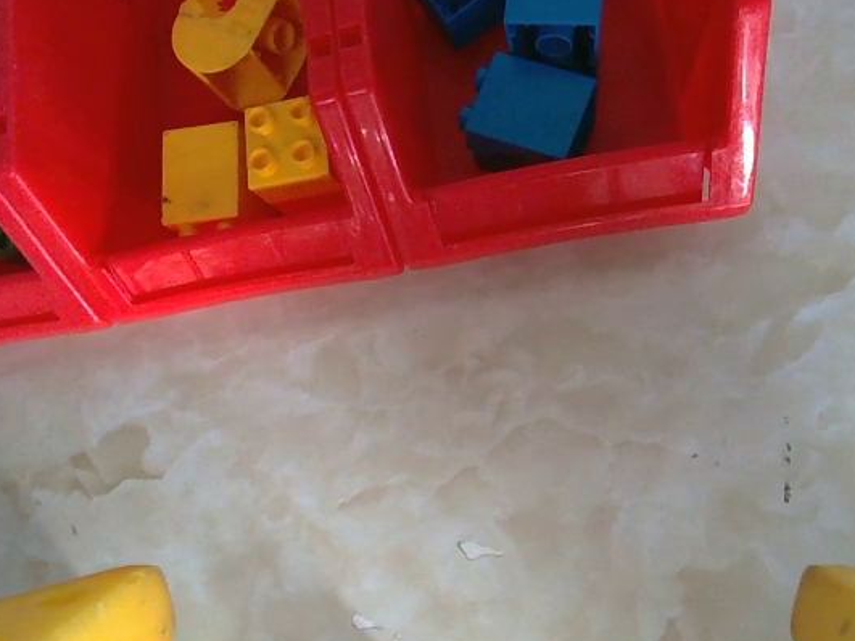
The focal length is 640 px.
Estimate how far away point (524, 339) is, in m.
0.246
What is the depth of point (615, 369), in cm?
23.8
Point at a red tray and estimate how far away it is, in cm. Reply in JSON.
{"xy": [78, 86], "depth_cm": 23.3}
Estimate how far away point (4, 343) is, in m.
0.287
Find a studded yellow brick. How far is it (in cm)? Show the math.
Pixel: (289, 155)
Edges: (270, 104), (297, 200)
Apparent span = sqrt((297 - 270)^2 + (200 - 104)^2) = 100 px
Real span: about 3.5 cm
Depth = focal length * real span / apparent span = 640 * 3.5 / 100 = 22.4 cm
